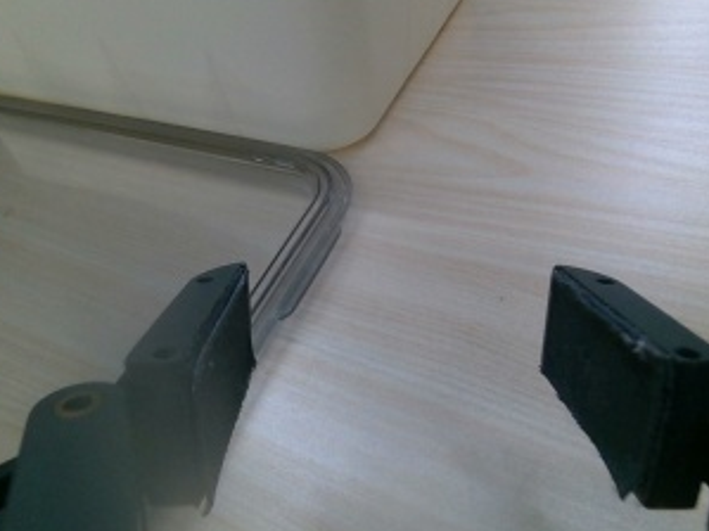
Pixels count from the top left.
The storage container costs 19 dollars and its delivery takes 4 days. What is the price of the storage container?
The storage container costs 19 dollars.
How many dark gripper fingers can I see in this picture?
There are two dark gripper fingers, one on each side.
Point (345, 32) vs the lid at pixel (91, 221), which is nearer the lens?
point (345, 32)
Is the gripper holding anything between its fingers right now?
No, nothing between them
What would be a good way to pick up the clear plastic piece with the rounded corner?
Grip it gently by its raised rim and lift slowly so the thin plastic doesn't bend or crack.
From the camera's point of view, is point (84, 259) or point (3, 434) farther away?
point (84, 259)
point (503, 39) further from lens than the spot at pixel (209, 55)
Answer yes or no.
yes
